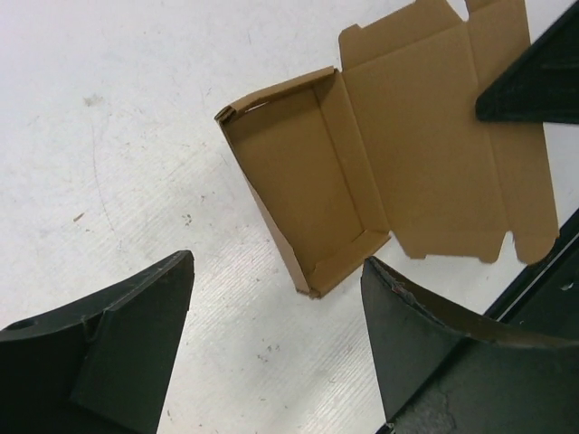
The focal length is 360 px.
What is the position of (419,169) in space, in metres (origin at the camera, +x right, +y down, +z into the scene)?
(0.083, -0.032, 0.223)

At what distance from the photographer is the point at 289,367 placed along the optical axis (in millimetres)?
325

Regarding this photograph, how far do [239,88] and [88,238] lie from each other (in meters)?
0.219

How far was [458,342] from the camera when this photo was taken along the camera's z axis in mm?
63

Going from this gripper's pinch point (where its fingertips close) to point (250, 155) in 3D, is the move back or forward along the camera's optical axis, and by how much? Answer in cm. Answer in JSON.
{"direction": "forward", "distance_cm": 8.7}

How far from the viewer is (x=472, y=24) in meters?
0.166

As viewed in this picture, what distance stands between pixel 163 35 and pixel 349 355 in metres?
0.393

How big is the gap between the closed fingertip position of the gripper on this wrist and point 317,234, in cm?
11.0

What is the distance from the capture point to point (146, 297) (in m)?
0.102

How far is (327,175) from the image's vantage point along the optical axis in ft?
0.862

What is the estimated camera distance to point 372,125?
0.761 ft

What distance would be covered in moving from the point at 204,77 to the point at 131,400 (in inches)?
14.16

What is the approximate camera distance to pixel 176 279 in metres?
0.129

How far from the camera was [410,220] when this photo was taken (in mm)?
246

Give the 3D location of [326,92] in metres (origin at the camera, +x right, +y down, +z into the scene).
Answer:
(0.027, -0.090, 0.250)

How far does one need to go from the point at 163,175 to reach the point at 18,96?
0.189 metres

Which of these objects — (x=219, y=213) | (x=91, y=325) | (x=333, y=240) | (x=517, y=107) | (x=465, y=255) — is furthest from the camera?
(x=219, y=213)

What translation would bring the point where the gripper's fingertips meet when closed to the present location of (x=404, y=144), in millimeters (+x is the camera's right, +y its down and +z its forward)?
(78, -65, 72)

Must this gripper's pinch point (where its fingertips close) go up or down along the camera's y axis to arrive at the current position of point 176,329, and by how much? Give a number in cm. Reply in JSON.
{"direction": "down", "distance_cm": 2.3}

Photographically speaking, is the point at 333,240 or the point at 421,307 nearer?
the point at 421,307

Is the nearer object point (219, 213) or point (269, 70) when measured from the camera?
point (219, 213)

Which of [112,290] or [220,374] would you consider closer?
[112,290]

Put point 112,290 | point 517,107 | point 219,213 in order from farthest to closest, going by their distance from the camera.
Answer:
1. point 219,213
2. point 517,107
3. point 112,290

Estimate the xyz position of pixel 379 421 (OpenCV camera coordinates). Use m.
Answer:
(0.082, 0.180, 0.315)

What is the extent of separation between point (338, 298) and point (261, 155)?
0.544 ft

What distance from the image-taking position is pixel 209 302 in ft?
1.104
